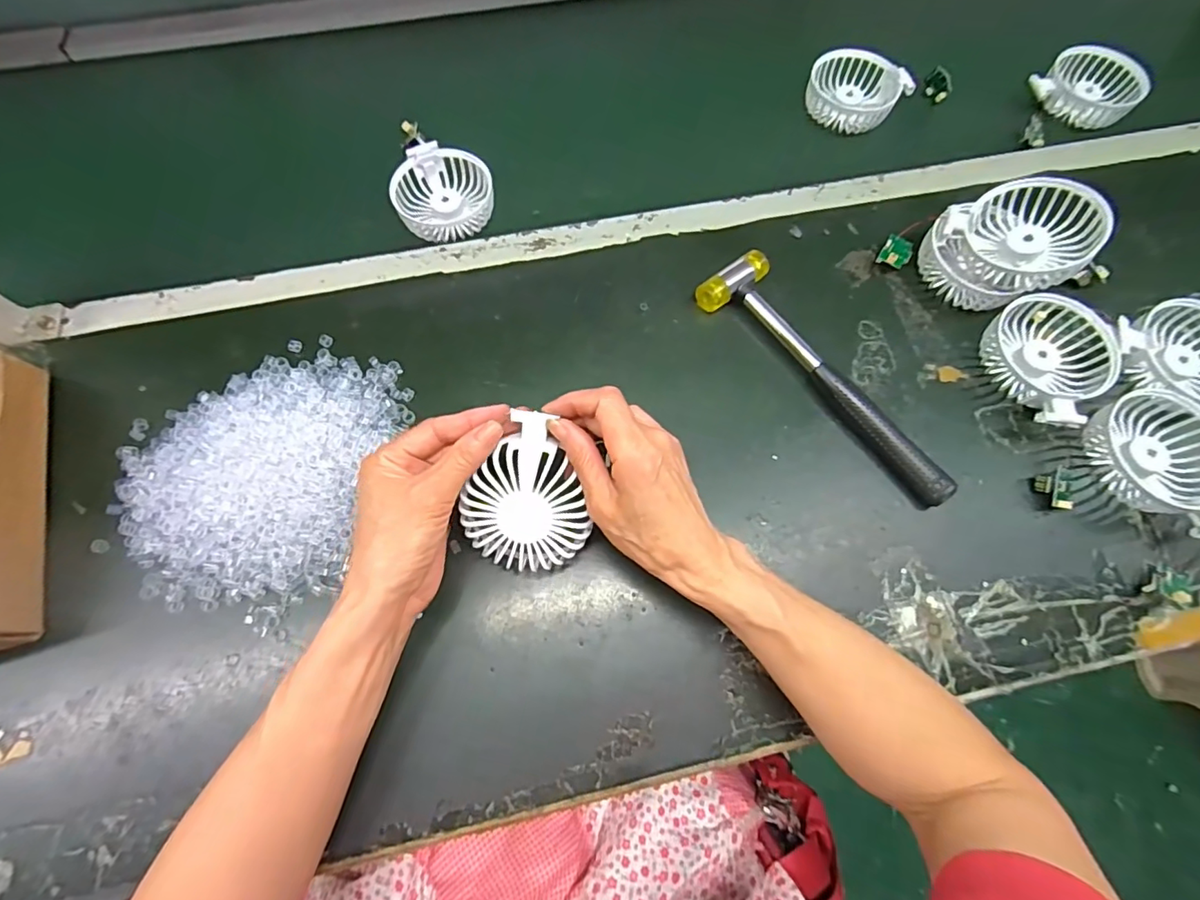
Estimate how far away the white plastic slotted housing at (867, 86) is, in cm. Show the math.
Edge pixels: (805, 90), (915, 90)
Actual size: about 11.4 cm
Size in the image = 915 - 805 = 110 px
Focal length: about 550 px
Distance = focal length * actual size / size in the image = 550 * 11.4 / 110 = 57.0 cm
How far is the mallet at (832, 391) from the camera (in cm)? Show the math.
Edge pixels: (719, 270), (950, 499)
Actual size: about 25.0 cm
Size in the image = sqrt((950 - 719)^2 + (499 - 270)^2) = 325 px
Distance = focal length * actual size / size in the image = 550 * 25.0 / 325 = 42.3 cm
